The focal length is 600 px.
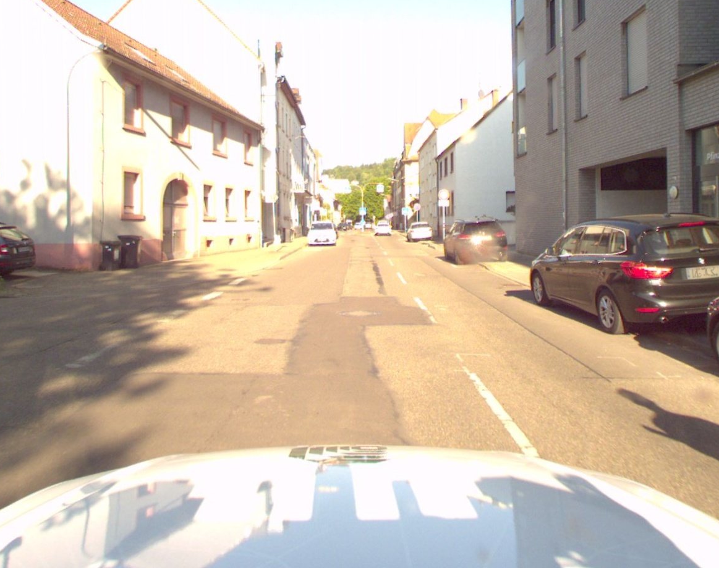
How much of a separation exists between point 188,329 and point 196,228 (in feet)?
56.0

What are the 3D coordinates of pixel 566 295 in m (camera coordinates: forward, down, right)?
(10.23, 0.16, 3.39)

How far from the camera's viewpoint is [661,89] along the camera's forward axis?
539 inches

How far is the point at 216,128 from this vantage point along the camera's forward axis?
27.1 meters

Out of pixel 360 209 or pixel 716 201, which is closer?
pixel 716 201

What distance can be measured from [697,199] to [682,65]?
289 cm

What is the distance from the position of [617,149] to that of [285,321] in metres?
11.3

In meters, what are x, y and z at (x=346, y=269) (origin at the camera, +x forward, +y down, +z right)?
(19.37, -0.49, -0.49)

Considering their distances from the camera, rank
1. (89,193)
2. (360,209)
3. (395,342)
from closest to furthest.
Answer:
(395,342), (89,193), (360,209)

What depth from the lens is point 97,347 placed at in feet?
24.7

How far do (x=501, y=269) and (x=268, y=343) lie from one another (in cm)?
1299

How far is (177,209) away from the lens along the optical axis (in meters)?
23.9

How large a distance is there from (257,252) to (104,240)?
10796 mm

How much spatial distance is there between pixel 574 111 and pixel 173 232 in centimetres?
1540

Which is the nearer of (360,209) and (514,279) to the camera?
(514,279)

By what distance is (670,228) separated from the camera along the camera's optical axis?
8056 millimetres

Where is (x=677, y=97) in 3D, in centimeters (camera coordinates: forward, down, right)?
(1302, -400, 685)

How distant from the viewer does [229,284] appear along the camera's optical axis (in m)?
15.1

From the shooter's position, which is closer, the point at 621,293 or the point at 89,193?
the point at 621,293

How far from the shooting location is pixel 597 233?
9246 mm

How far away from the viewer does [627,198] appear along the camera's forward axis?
62.4ft

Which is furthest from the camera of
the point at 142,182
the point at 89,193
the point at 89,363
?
the point at 142,182

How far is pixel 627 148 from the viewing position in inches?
611
